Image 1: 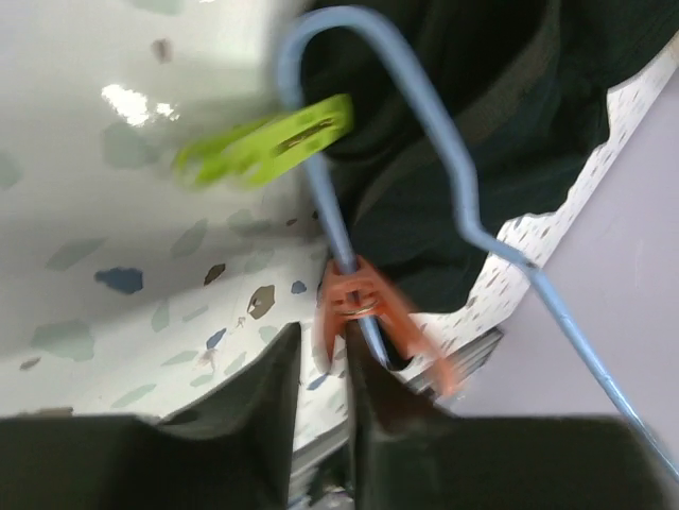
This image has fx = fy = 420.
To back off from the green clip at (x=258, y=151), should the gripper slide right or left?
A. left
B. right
B
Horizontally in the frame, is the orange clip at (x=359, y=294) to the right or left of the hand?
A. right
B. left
A
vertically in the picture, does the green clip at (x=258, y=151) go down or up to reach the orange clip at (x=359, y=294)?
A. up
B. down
B
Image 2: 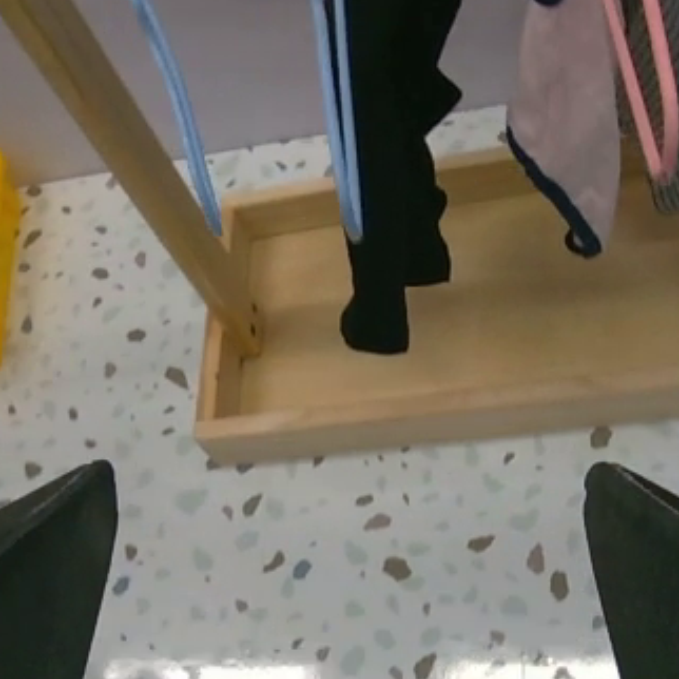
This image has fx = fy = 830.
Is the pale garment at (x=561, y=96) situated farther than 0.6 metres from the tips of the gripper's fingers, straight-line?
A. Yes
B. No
B
